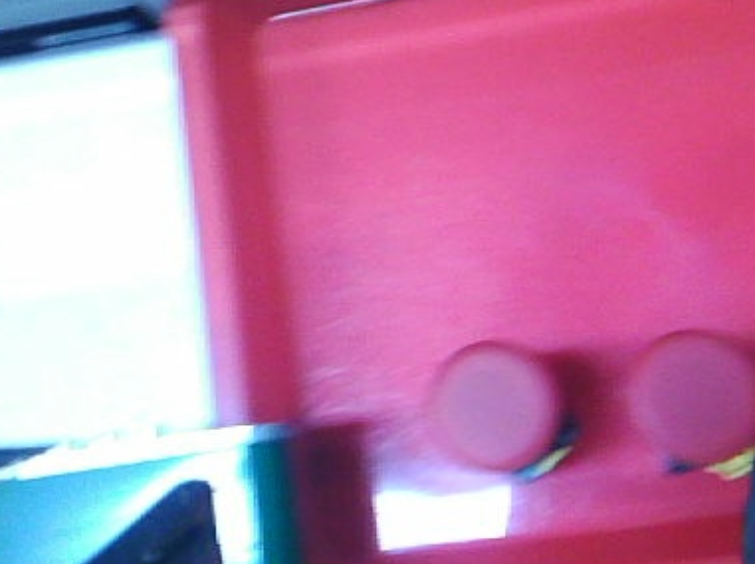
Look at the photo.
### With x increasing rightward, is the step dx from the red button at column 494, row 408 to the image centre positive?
no

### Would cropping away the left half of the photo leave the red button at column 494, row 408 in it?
yes

